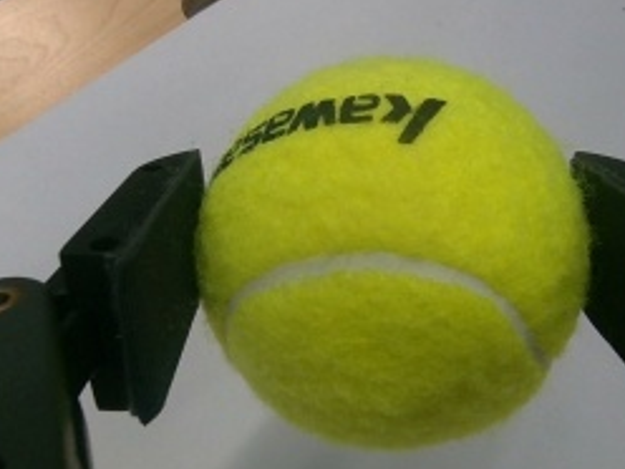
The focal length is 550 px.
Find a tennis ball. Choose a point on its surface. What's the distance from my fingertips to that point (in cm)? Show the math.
Where the fingertips would meet: at (373, 212), depth: about 10.8 cm
Tennis ball: at (394, 248), depth: about 6.1 cm
Ahead = object depth - fingertip depth = 6.1 - 10.8 = -4.7 cm
Right of the fingertips: about 0.0 cm
Down from the fingertips: about 0.6 cm
Straight-line distance = sqrt(ahead^2 + right^2 + down^2) = sqrt((-4.7)^2 + 0.0^2 + 0.6^2) = 4.7 cm
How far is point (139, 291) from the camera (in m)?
0.075
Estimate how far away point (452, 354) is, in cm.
6.6
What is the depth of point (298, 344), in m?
0.067
